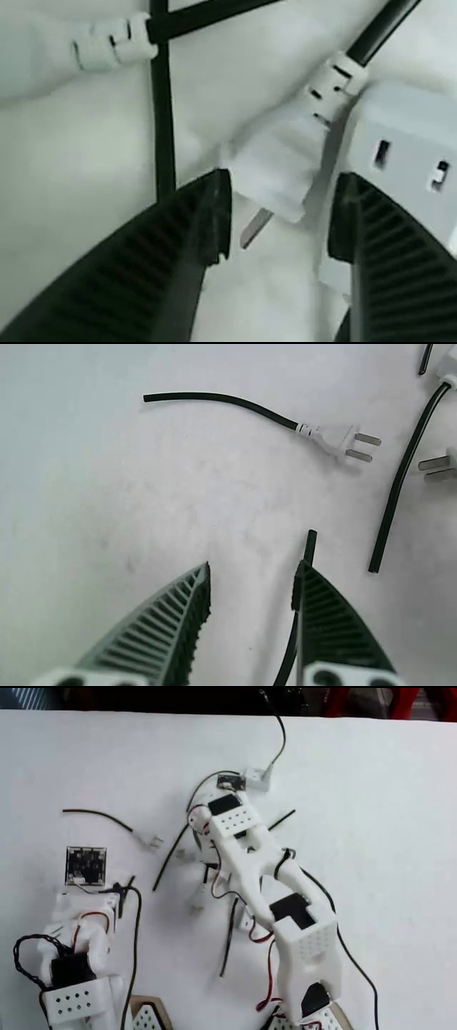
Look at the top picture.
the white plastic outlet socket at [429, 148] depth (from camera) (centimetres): 12
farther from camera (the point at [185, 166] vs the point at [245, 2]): point at [185, 166]
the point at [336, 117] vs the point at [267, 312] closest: point at [336, 117]
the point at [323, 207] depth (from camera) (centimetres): 15
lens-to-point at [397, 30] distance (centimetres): 12
